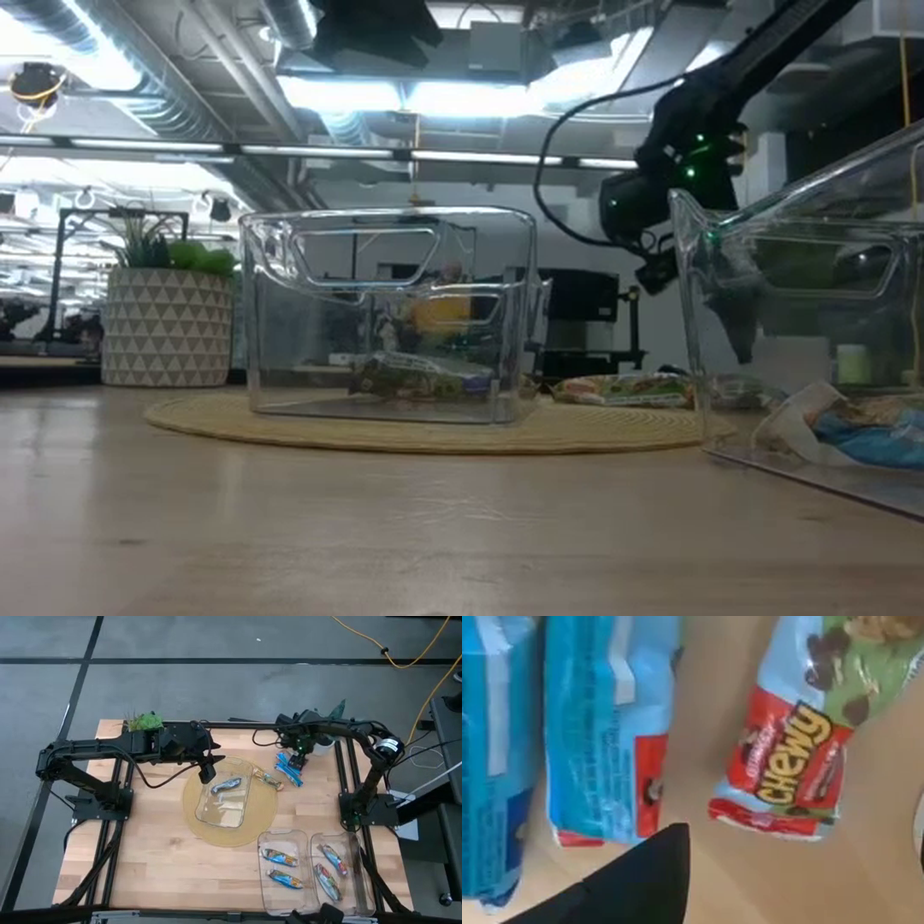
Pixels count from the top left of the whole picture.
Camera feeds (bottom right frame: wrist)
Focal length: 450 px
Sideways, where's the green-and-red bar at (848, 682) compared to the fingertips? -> 1.3 centimetres right
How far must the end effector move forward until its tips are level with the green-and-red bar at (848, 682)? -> 2.2 centimetres
